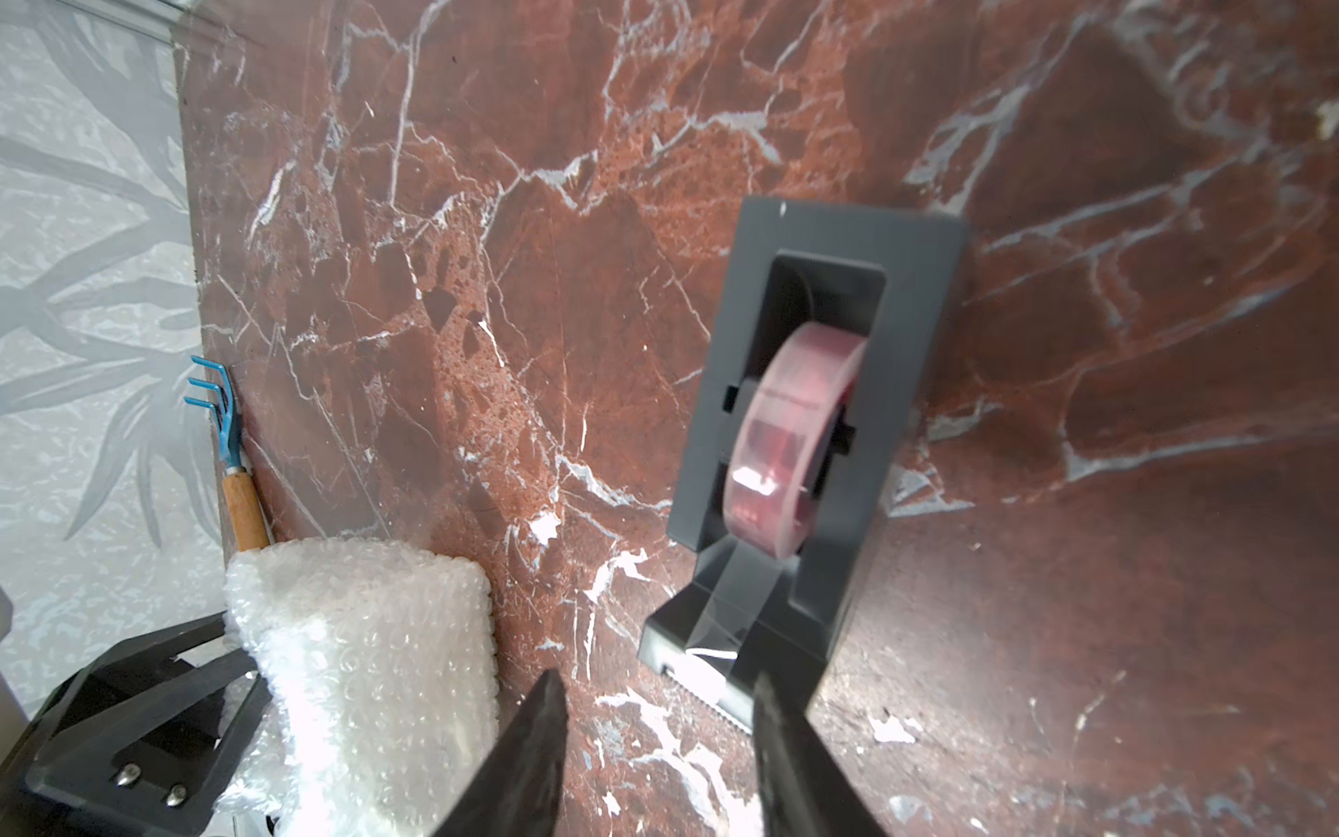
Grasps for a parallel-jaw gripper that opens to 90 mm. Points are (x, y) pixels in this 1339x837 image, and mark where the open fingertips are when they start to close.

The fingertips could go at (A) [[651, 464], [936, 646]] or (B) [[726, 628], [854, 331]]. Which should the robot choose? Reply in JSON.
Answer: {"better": "A", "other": "too_narrow"}

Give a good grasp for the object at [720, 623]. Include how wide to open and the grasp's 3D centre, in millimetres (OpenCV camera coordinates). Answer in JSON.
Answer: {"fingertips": [[679, 425], [940, 529]], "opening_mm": 67, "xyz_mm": [34, 12, 117]}

